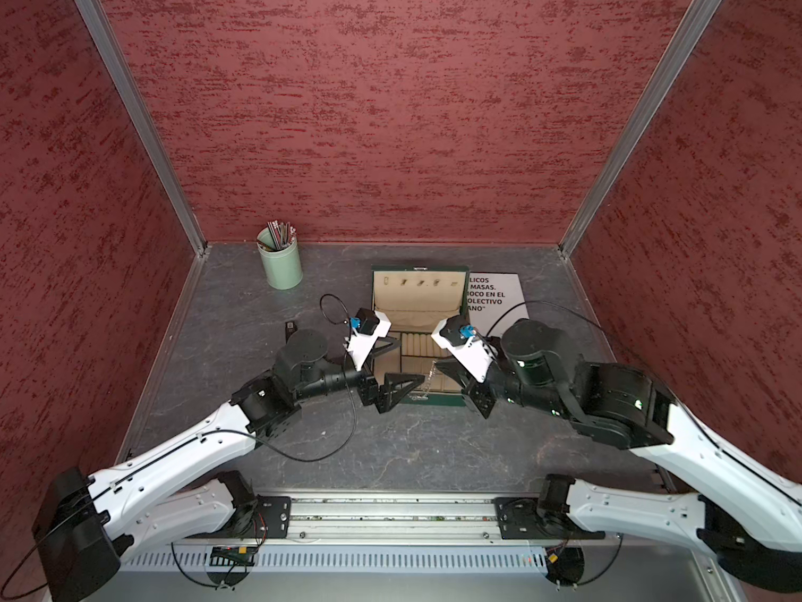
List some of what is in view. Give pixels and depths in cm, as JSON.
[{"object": "mint green pencil cup", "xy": [283, 268], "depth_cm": 105.7}]
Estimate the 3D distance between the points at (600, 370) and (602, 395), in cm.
3.8
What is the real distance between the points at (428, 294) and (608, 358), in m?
0.542
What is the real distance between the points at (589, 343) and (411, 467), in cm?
59.5
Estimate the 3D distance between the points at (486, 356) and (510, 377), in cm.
3.9
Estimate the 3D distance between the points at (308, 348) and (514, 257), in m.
0.885
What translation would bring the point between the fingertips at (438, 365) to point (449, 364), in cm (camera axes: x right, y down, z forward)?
0.9, -1.0, -4.2
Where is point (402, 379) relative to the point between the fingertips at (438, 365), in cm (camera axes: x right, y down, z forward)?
-6.2, 1.3, -3.8
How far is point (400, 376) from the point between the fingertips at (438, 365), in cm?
7.5
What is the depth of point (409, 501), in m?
0.788
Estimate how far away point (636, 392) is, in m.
0.410
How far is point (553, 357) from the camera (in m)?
0.409
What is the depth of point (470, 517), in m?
0.767
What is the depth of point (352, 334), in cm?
58.0
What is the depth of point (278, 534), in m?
0.735
